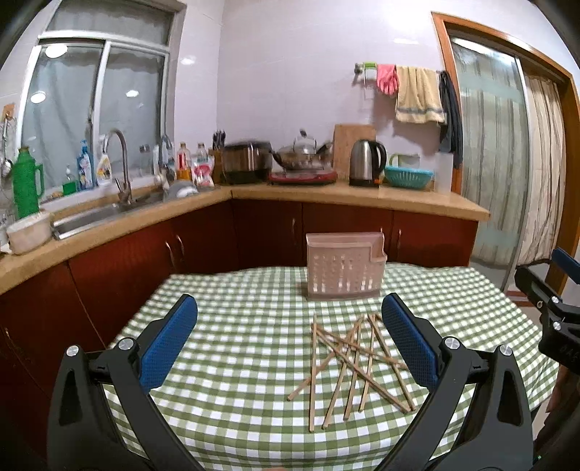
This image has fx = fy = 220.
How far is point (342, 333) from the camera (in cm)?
40.3
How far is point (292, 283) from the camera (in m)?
0.591
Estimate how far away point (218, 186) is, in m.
1.173
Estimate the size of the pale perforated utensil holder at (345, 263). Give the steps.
Actual size ≈ 15.5 cm
Edges: (346, 233), (347, 298)
Size in the image = √((347 - 346)² + (298 - 233)²) = 65 px
